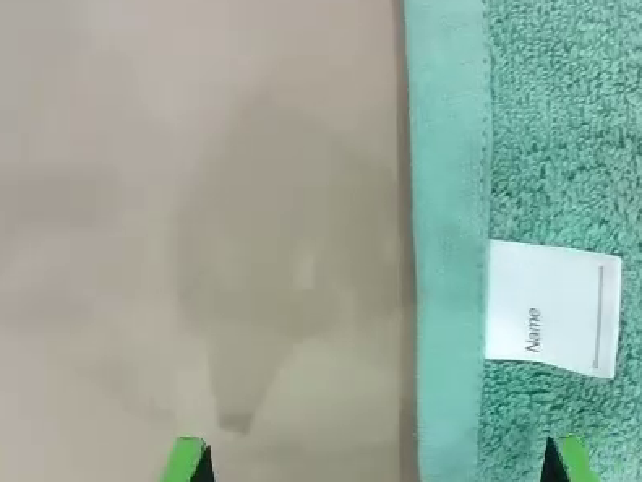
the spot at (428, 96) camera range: 12.7 centimetres
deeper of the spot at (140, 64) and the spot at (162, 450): the spot at (162, 450)
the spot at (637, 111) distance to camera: 12.2 centimetres
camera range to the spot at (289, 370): 15.0 centimetres
